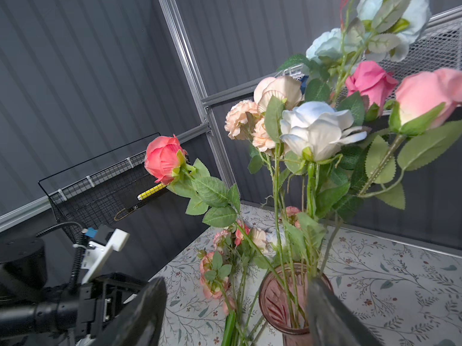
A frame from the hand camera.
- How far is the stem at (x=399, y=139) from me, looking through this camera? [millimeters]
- 192 millimeters
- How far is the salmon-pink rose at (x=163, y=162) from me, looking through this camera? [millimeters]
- 313 millimeters
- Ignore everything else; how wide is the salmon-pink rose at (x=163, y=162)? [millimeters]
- 62 millimeters
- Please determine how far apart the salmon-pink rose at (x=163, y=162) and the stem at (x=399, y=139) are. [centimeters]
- 29.5 centimeters
